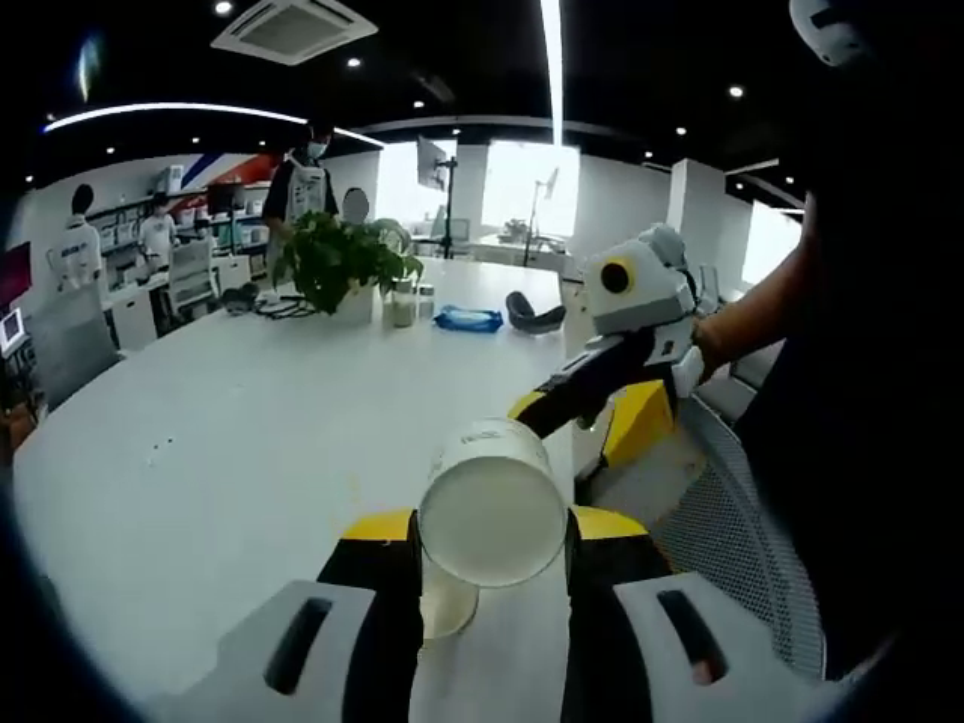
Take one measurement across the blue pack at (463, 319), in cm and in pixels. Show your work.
Actual span: about 17.1 cm
Endpoints: (437, 316), (502, 324)
Span in the image = sqrt((502 - 437)^2 + (324 - 316)^2) = 65 px
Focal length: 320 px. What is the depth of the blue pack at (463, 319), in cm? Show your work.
Distance from the camera = focal length * actual span / span in the image = 320 * 17.1 / 65 = 84.2 cm
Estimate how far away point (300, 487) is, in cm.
31.5
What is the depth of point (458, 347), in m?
0.74
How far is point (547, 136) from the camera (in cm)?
449.0
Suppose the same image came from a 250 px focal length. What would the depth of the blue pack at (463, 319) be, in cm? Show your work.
Distance from the camera = focal length * actual span / span in the image = 250 * 17.1 / 65 = 65.8 cm
